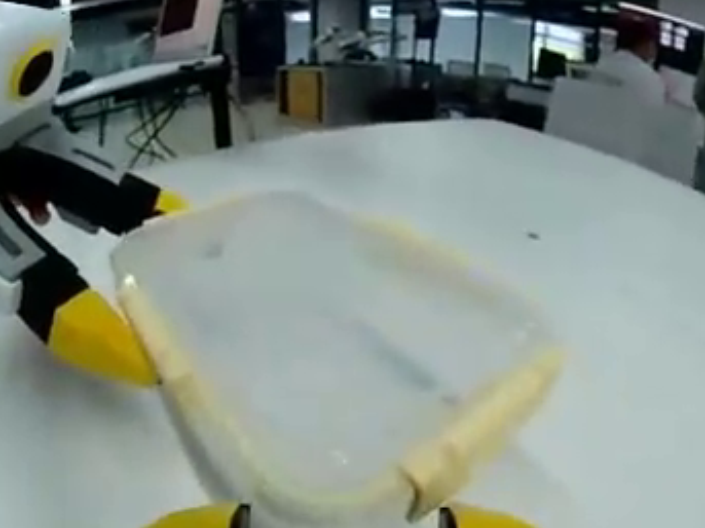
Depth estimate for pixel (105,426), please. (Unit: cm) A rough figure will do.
17 centimetres
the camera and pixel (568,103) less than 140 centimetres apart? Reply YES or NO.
YES
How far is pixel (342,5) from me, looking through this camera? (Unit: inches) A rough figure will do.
218 inches
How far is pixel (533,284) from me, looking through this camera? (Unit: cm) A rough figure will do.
30 centimetres
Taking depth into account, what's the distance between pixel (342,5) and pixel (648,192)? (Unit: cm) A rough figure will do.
619 centimetres
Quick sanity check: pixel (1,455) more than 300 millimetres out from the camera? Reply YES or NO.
NO
